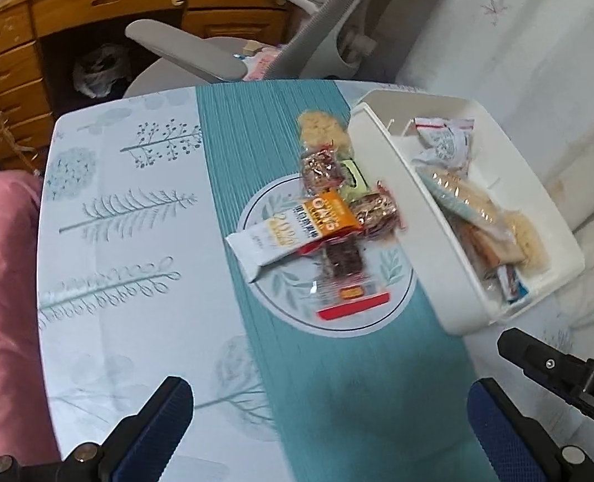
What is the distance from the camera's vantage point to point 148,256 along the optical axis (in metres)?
0.326

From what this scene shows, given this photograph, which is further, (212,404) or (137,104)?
(137,104)

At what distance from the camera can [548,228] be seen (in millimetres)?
406

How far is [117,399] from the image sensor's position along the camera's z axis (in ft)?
0.824

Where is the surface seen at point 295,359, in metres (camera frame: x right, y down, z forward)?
(-0.002, 0.110, 0.304)

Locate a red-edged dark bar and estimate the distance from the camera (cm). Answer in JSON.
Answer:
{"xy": [349, 281], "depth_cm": 35.5}

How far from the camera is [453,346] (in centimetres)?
34.3

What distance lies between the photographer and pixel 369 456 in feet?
0.876

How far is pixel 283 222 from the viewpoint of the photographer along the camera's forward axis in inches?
13.54

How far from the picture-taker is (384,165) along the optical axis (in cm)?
38.2

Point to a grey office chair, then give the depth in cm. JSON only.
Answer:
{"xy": [329, 30], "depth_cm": 47.7}

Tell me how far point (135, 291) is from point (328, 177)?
0.785ft

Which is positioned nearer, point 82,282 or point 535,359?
point 535,359

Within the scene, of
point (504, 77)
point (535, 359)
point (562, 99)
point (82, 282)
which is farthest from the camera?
point (504, 77)

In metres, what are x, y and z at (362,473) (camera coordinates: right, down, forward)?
(0.057, 0.212, 0.257)

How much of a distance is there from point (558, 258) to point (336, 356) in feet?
1.195

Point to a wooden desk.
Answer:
[80, 8]

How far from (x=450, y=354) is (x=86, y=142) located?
52.6 centimetres

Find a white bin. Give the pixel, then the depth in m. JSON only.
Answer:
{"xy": [451, 275], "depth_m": 0.315}

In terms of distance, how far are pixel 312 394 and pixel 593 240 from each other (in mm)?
425

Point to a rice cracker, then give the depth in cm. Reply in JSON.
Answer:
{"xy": [321, 129], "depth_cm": 43.1}

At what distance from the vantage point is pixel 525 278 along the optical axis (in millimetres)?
402
